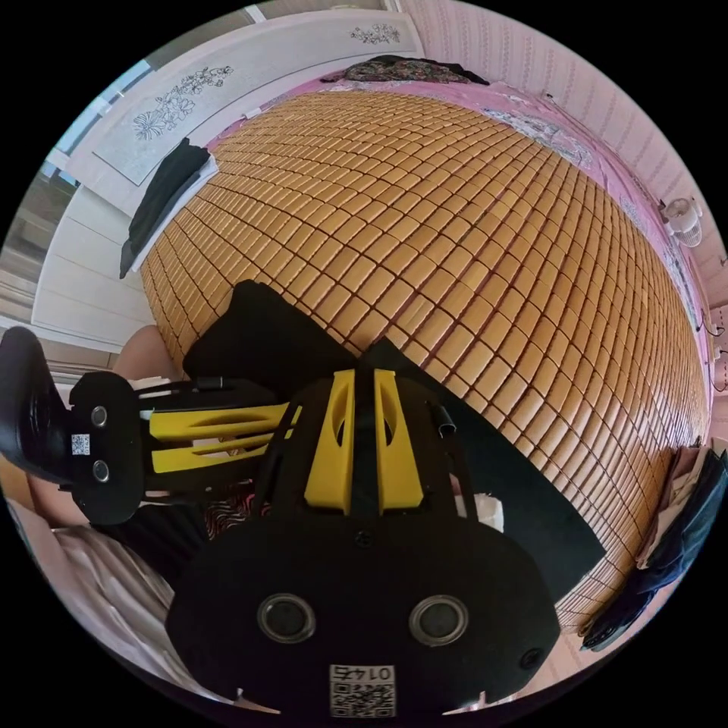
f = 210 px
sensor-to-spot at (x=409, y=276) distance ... 188mm
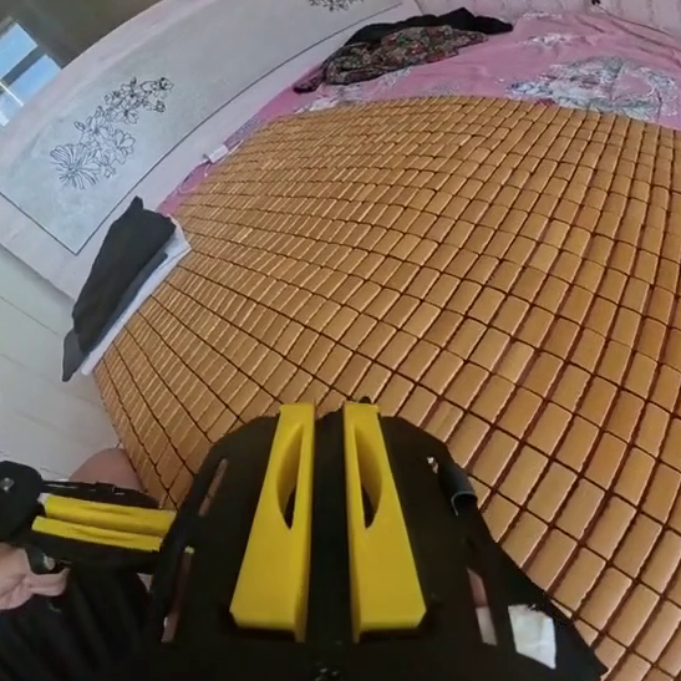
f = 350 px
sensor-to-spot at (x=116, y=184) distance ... 799mm
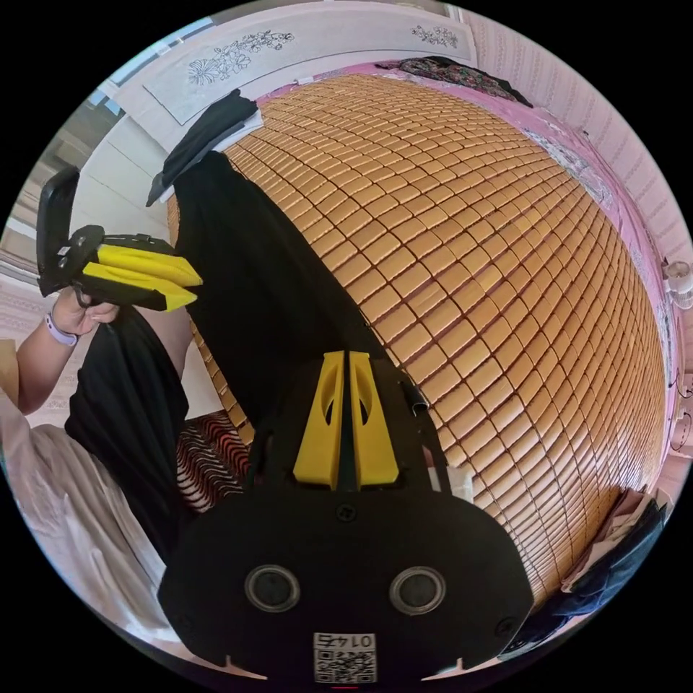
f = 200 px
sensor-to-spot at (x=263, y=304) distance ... 197mm
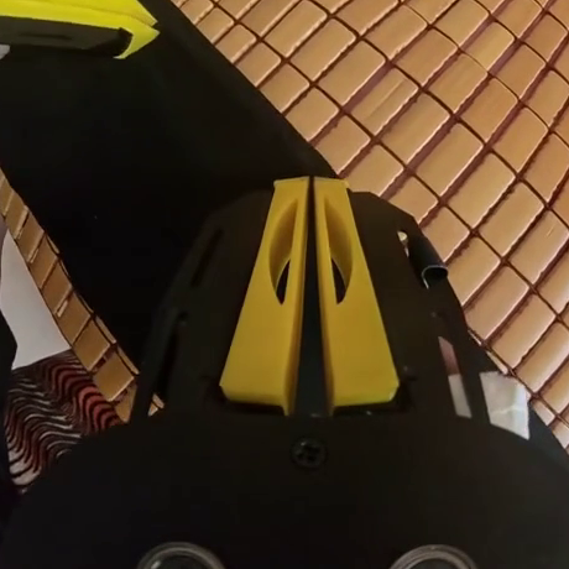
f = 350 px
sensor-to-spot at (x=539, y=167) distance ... 144mm
